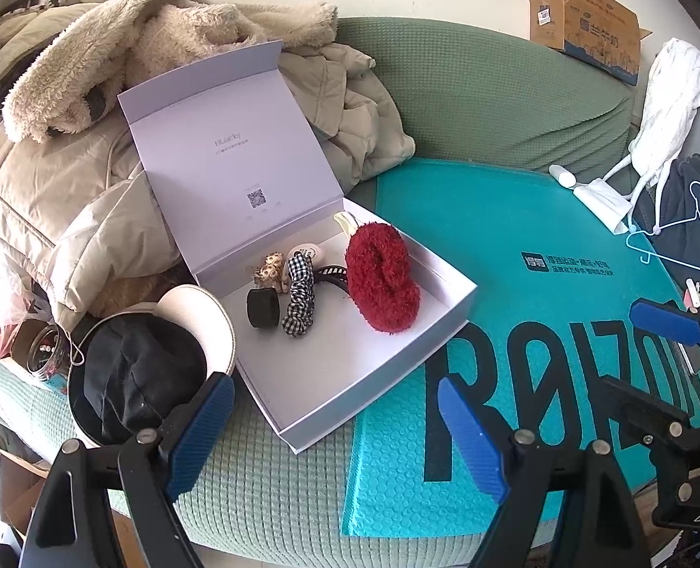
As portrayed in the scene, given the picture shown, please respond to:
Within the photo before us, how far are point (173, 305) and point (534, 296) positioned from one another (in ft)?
1.42

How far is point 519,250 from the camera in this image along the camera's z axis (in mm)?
399

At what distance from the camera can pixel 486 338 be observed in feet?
0.99

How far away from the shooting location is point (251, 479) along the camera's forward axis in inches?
8.44

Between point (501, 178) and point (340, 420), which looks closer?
point (340, 420)

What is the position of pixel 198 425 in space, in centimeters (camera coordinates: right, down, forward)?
(-4.8, 4.5, 7.8)

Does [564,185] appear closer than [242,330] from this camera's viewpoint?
No

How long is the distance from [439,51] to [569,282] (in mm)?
507

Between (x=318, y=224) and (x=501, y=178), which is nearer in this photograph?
(x=318, y=224)

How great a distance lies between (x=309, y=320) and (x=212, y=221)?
0.17 metres

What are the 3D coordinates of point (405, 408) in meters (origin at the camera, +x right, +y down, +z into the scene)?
(0.052, 0.115, 0.257)

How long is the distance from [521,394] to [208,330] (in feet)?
1.04

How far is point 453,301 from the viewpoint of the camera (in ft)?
1.02

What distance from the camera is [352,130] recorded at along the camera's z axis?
1.545 ft

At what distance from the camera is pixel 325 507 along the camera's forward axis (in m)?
0.20

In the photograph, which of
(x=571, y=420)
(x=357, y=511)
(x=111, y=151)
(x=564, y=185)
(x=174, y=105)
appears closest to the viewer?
(x=357, y=511)

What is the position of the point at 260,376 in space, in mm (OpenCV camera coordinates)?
(-91, 95, 286)

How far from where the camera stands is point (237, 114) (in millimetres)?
327

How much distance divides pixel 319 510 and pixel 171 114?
0.47m

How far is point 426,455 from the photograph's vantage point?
0.22 m

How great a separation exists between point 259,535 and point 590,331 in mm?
434

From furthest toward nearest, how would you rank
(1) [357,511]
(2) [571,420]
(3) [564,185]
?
(3) [564,185] → (2) [571,420] → (1) [357,511]

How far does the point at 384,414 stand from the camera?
25.4 centimetres
